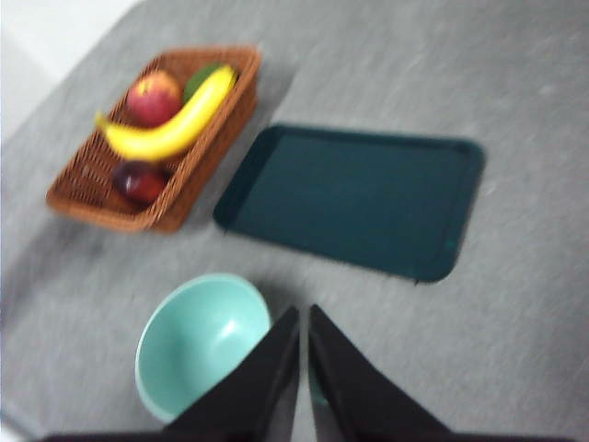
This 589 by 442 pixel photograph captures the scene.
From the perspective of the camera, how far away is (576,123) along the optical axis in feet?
1.309

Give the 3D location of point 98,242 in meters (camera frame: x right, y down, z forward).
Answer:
(-0.258, 0.029, 0.528)

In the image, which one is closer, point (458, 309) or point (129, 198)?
point (458, 309)

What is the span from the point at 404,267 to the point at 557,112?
0.733 feet

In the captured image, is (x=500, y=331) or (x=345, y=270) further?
(x=345, y=270)

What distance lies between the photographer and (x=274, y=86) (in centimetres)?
58.9

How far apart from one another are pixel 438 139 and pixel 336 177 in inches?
4.44

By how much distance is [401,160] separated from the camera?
43.9 cm

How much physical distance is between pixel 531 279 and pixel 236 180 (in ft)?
1.071

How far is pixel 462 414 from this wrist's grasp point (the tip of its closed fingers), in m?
0.238

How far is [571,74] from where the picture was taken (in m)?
0.432

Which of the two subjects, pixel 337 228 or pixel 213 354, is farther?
pixel 337 228

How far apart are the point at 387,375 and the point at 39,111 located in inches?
31.16

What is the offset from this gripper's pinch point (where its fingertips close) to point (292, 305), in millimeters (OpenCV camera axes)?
(-10, 51, 269)

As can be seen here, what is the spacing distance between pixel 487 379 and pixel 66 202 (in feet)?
1.651

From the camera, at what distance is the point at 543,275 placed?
334 millimetres

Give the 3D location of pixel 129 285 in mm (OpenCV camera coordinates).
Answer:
(-195, 75, 472)

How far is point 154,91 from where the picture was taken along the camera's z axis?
546 millimetres

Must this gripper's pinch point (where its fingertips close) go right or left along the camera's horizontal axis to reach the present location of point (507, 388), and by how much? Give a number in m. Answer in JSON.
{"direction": "right", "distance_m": 0.147}

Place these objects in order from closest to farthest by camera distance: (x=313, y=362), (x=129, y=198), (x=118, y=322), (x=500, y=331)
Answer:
(x=313, y=362) < (x=500, y=331) < (x=118, y=322) < (x=129, y=198)

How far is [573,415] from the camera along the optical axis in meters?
0.278

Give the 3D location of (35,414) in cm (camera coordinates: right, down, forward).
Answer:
(-26.9, 19.7, 41.8)

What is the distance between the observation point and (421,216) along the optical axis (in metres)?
0.394

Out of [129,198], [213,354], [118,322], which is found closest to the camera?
[213,354]

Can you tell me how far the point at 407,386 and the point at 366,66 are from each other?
0.398 metres

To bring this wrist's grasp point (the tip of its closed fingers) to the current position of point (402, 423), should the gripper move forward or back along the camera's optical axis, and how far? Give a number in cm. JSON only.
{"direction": "back", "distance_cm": 5.5}

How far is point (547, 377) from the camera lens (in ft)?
0.969
